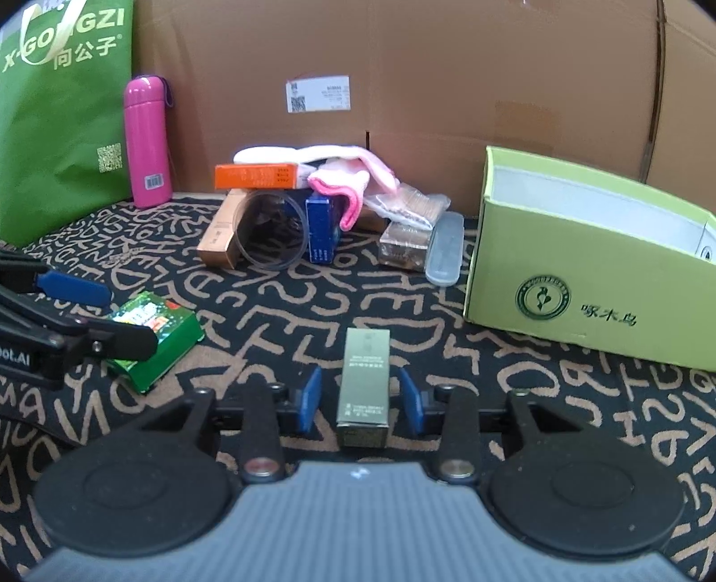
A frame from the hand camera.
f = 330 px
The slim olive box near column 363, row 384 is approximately 20 millimetres in width.
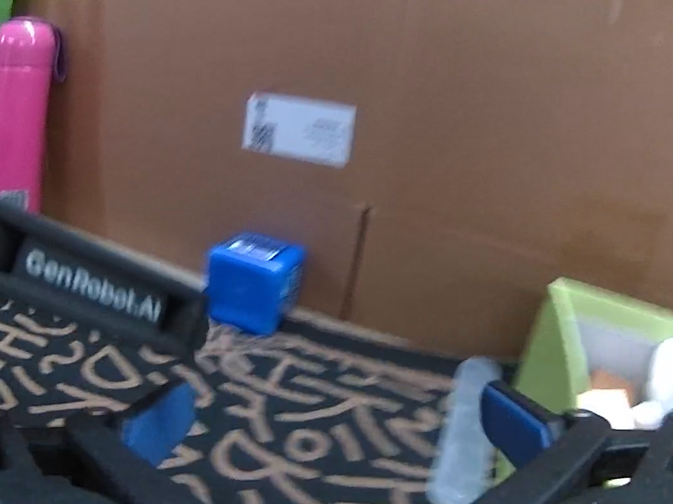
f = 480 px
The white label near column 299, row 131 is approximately 46 millimetres in width.
